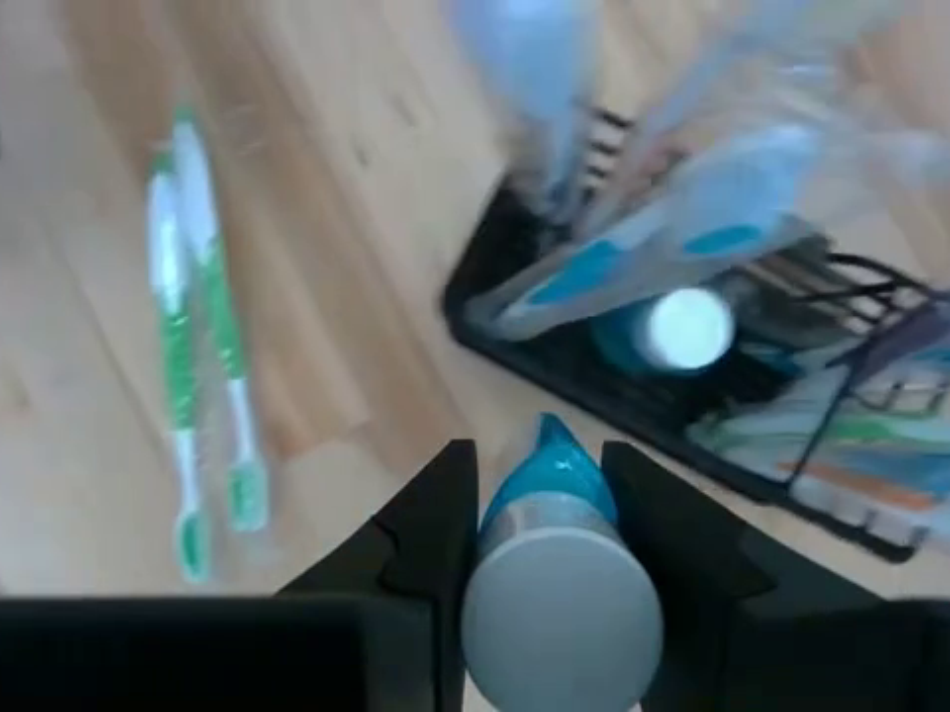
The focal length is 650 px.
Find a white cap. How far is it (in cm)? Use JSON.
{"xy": [685, 335], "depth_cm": 17.8}
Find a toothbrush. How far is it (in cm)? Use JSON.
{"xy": [167, 250], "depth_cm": 27.4}
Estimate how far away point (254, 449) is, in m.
0.276
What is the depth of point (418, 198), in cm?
28.2
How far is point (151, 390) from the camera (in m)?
0.283
